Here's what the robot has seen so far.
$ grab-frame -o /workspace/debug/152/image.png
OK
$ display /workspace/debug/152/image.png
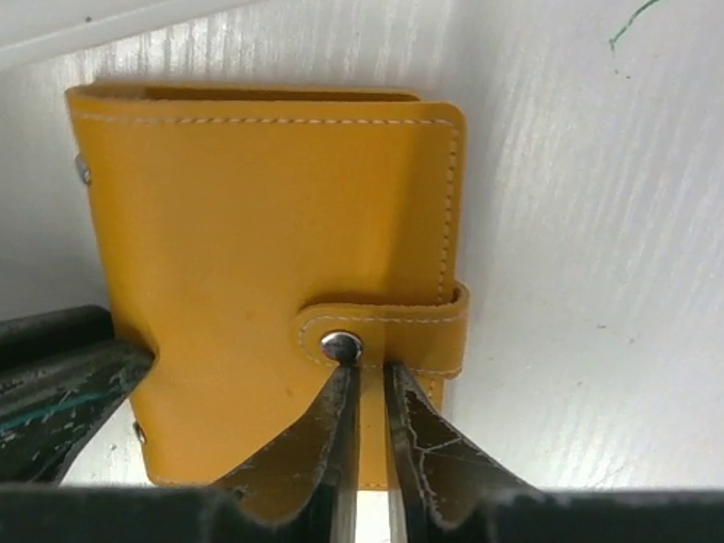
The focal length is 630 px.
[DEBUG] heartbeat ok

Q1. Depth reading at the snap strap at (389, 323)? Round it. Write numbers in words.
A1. Fourteen centimetres.

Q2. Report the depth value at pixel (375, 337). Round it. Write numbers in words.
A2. Fifteen centimetres.

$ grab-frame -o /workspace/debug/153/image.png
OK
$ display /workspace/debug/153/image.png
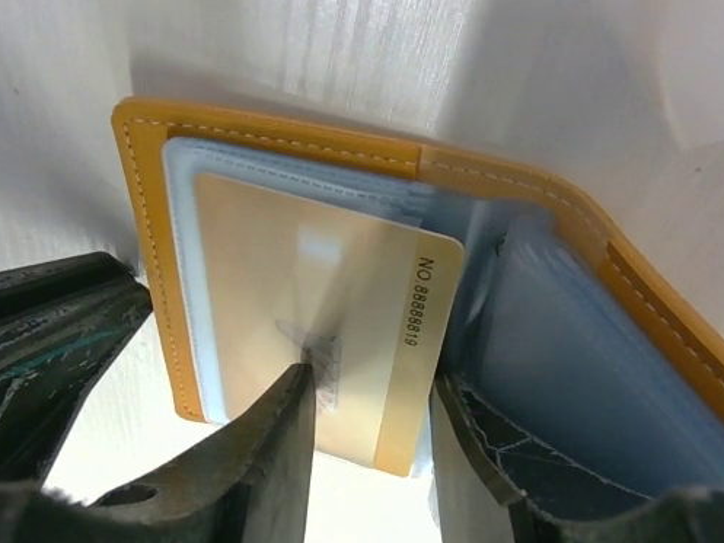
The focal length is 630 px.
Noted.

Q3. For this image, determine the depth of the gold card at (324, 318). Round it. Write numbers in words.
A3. Fourteen centimetres.

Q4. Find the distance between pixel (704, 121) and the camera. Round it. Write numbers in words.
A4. Ten centimetres.

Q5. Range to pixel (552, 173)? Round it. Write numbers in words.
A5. Eleven centimetres.

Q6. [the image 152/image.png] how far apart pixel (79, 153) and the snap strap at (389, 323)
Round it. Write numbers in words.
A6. Eight centimetres.

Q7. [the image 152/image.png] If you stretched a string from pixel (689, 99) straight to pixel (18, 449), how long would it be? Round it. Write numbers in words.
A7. Sixteen centimetres.

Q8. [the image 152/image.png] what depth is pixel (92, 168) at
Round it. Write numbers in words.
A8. Thirteen centimetres.

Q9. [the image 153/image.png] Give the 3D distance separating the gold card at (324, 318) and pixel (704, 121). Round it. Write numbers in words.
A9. Eight centimetres.

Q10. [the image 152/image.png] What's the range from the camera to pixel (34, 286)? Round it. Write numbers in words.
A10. Sixteen centimetres.

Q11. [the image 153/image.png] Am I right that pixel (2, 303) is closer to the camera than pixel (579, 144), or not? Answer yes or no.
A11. No.

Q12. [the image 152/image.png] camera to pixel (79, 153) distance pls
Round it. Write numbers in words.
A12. Fourteen centimetres.

